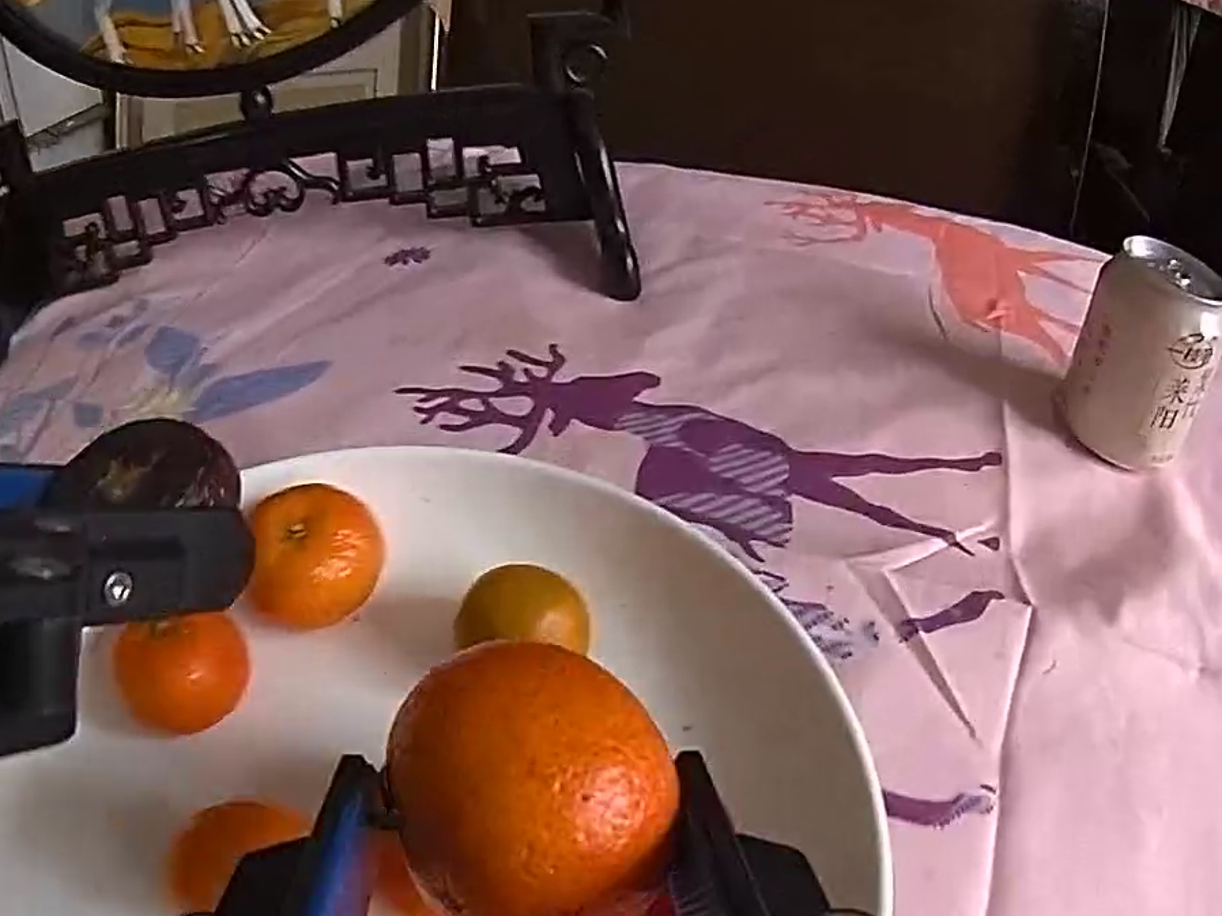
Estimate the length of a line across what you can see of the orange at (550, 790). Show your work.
True size ≈ 3.7 cm
Opposite edges: (396, 826), (674, 762)
Apparent size = √((674 − 396)² + (826 − 762)²) = 285 px
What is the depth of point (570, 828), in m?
0.097
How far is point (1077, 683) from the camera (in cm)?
21.7
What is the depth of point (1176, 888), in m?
0.168
